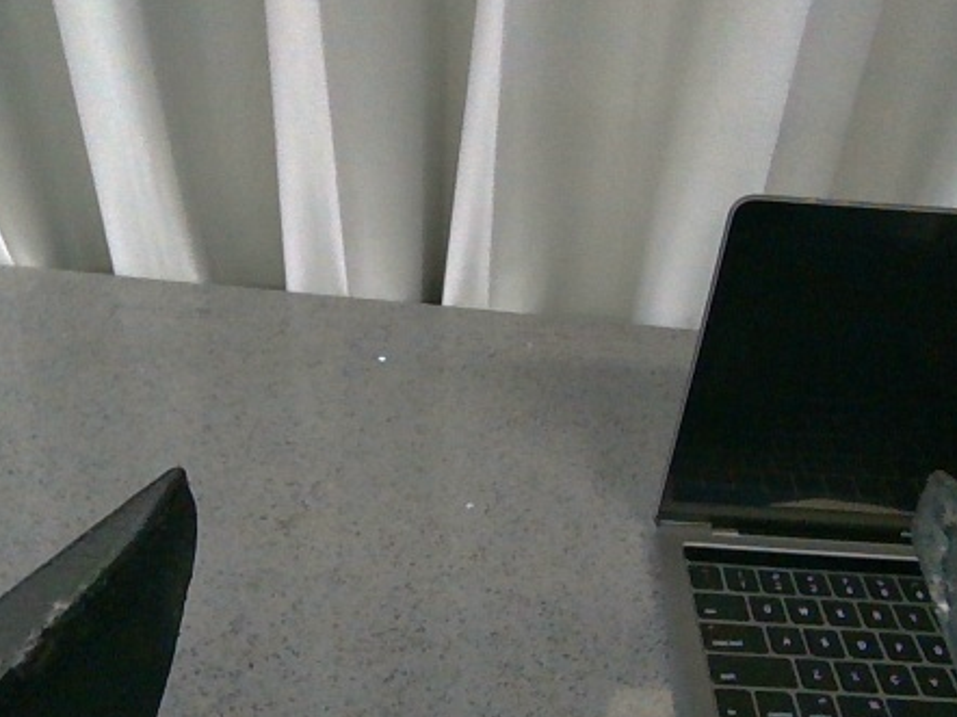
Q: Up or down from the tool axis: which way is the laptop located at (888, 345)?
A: down
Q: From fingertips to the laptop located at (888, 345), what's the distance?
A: 14.4 inches
